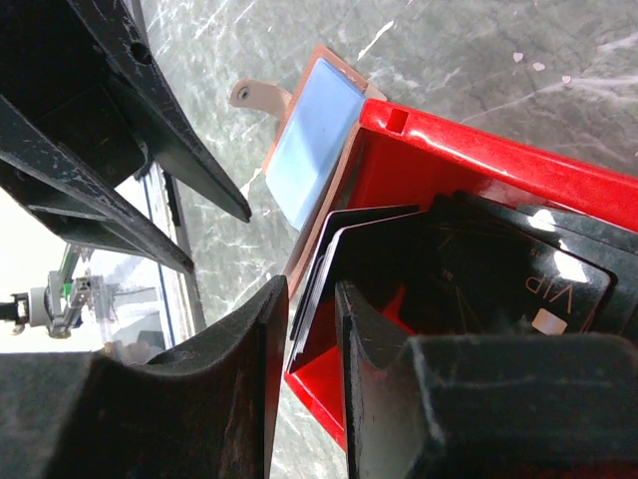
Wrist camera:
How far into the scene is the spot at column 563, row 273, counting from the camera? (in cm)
14.7cm
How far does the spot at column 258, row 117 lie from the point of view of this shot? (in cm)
32.6cm
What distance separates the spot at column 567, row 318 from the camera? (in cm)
14.5cm
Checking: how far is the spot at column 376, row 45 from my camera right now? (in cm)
22.9cm
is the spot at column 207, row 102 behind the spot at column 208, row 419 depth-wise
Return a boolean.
true
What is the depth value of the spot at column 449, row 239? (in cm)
18.5cm
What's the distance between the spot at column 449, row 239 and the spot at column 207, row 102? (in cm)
31.0cm
